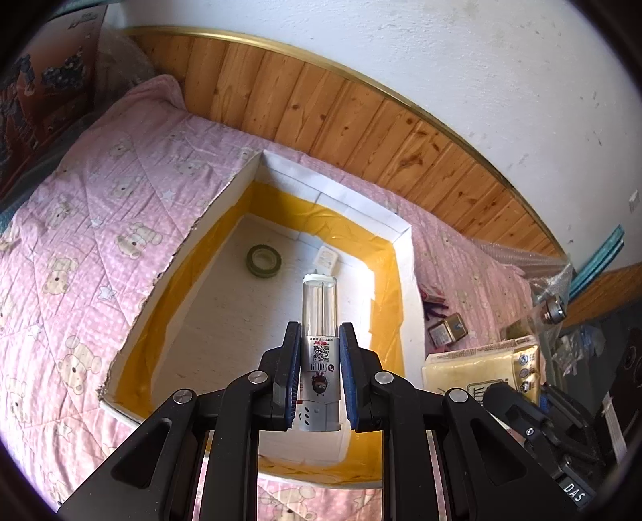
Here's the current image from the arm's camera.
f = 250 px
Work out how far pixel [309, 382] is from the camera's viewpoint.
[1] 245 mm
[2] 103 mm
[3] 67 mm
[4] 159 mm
2
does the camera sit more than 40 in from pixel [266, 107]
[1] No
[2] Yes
1
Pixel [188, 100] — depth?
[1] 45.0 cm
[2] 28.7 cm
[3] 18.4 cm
1
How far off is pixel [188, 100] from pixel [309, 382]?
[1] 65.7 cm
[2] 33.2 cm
1
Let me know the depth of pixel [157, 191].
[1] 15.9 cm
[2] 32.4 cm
2
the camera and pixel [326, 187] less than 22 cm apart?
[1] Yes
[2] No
2
